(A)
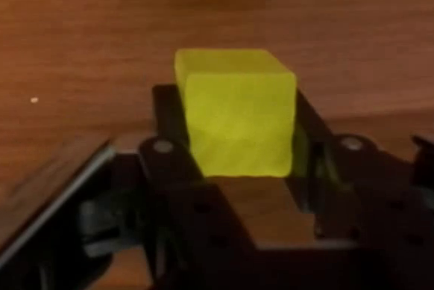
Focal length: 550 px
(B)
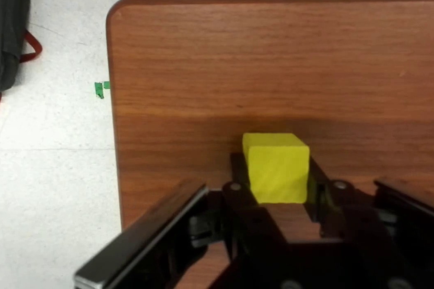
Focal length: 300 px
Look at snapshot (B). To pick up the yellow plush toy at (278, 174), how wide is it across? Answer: 29 mm
